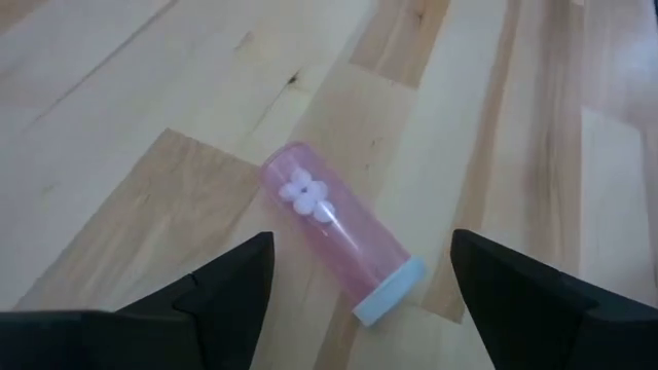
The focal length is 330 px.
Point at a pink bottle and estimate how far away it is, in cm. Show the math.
Pixel: (377, 272)
Edges: (265, 163), (400, 300)
Apparent size = sqrt((400 - 265)**2 + (300 - 163)**2) = 192 px
True size ~ 7.1 cm
Distance = focal length * true size / apparent size = 330 * 7.1 / 192 = 12.2 cm
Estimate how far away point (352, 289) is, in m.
0.118
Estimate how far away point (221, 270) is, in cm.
7.5
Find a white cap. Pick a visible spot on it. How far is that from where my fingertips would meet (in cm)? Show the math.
Where the fingertips would meet: pixel (363, 246), depth ~ 11.0 cm
White cap: pixel (394, 288), depth ~ 10.9 cm
Forward = object depth - fingertip depth = 10.9 - 11.0 = -0.1 cm
Right of the fingertips ~ 1.0 cm
Down from the fingertips ~ 1.4 cm
Total distance = sqrt(forward**2 + right**2 + down**2) = sqrt((-0.1)**2 + 1.0**2 + 1.4**2) = 1.7 cm
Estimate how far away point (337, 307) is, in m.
0.119
